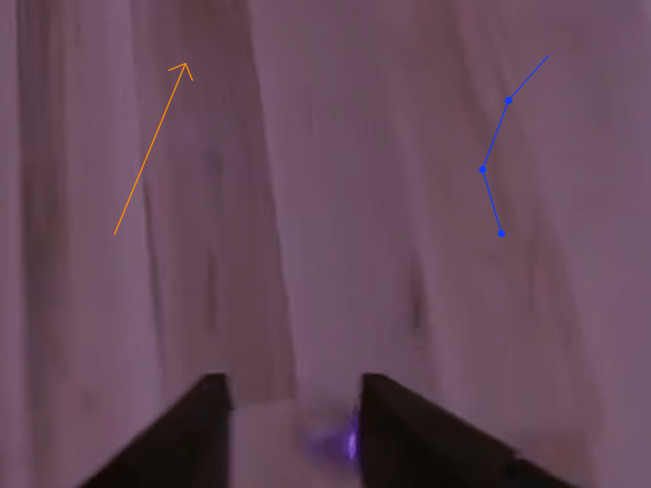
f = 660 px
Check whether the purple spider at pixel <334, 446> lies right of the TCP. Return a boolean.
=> true
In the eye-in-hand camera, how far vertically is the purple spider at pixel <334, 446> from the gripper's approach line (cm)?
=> 5.9 down
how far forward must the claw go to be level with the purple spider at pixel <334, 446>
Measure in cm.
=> 7.4
